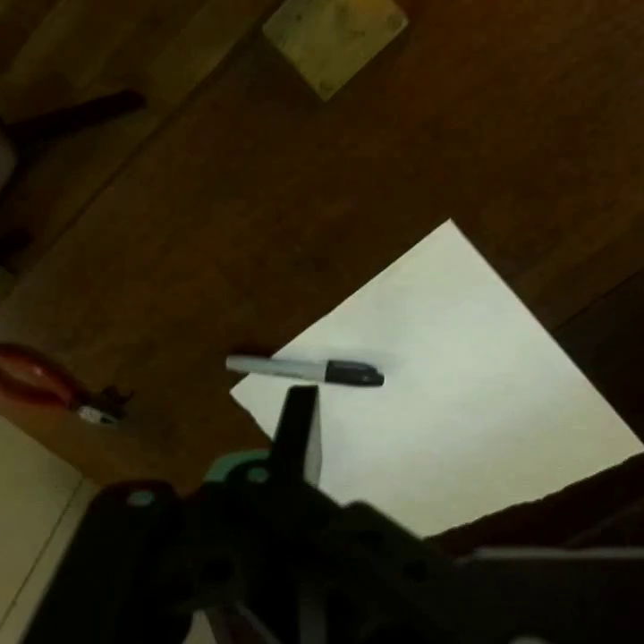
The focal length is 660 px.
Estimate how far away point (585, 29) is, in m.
0.451
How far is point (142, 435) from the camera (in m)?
0.619
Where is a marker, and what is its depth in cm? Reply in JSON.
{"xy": [342, 372], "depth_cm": 56.6}
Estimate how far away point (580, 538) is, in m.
0.679
